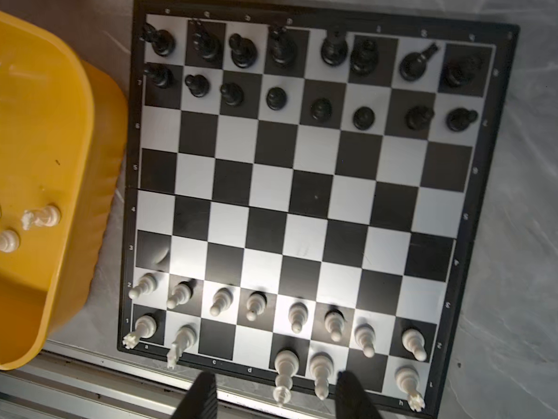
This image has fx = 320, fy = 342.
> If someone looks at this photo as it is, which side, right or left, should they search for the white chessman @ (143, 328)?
left
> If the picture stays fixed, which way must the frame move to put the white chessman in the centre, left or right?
left
